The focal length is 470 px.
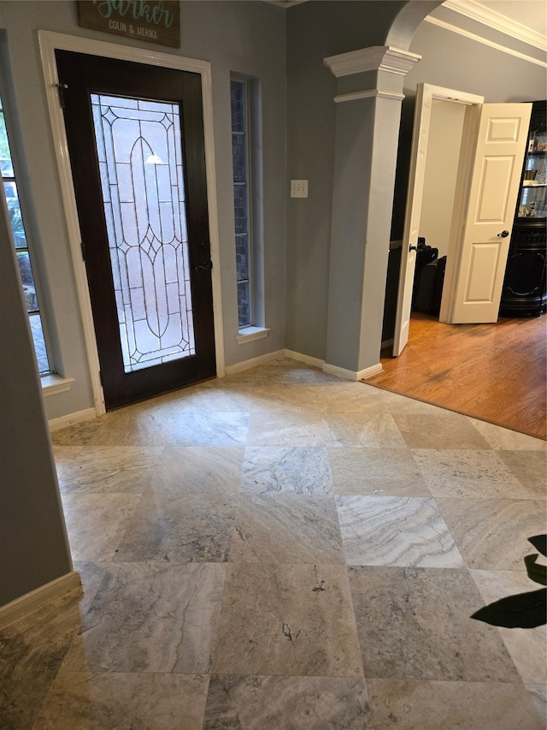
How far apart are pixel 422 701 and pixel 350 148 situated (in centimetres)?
296

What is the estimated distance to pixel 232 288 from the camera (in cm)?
345

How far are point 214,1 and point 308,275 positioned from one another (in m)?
1.82

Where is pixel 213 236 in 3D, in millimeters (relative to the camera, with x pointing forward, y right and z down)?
(3221, -414, -880)

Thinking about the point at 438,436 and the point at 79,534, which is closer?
the point at 79,534

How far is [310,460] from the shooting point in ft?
8.09

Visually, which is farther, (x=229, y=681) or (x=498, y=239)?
(x=498, y=239)

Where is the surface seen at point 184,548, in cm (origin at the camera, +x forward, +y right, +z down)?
(186, -36, 73)

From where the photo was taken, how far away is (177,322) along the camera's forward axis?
3.21 meters

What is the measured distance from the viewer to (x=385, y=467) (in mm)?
2396

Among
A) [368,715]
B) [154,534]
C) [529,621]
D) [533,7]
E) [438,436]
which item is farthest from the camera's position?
[533,7]

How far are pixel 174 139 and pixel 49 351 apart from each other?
1501mm

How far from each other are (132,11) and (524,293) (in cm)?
450

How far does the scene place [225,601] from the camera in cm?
163

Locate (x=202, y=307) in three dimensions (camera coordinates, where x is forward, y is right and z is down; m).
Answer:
(3.30, -0.50, -0.40)

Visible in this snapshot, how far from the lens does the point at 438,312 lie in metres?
5.31

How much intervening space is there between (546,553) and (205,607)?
1242mm

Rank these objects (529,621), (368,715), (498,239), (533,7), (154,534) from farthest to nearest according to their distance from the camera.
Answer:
(498,239) → (533,7) → (154,534) → (368,715) → (529,621)

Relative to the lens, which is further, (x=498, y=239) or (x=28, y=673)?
(x=498, y=239)

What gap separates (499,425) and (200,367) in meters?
2.02

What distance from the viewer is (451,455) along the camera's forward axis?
98.6 inches

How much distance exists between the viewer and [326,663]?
1.41m

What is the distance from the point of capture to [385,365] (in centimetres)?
381
